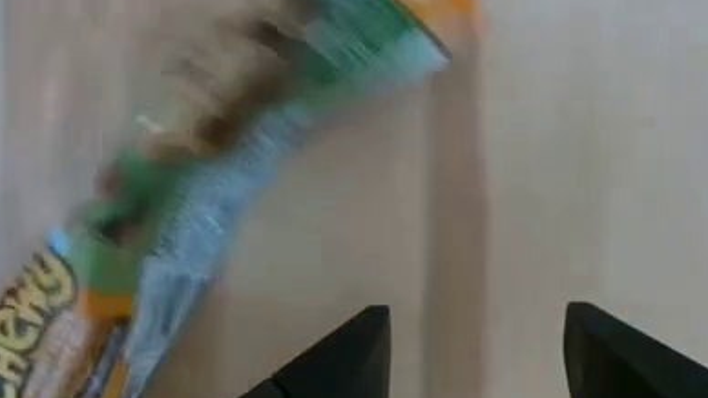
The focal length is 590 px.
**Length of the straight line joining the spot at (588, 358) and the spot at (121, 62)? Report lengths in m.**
about 0.110m

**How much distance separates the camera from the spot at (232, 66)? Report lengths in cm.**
about 13.3cm

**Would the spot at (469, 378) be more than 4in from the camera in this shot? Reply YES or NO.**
YES

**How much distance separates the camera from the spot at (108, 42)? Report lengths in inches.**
about 5.2in

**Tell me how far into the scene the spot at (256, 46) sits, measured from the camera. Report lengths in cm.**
about 13.3cm

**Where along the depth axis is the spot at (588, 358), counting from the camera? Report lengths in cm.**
about 8.6cm

